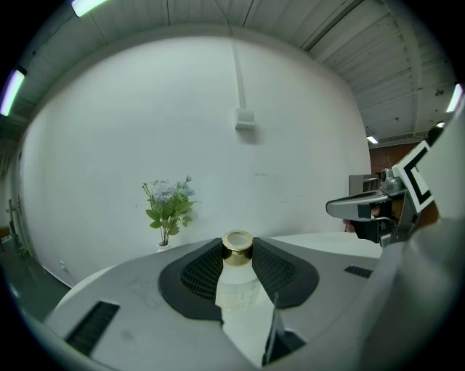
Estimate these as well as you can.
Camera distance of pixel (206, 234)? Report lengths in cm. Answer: 44.7 centimetres.
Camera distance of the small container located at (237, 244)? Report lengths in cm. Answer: 9.6 centimetres.
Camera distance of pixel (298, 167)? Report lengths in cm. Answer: 55.3 centimetres.
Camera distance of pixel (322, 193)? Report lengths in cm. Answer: 60.7 centimetres.
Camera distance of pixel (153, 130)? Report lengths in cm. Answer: 38.0 centimetres.
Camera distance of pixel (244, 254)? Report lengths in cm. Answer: 9.3 centimetres.
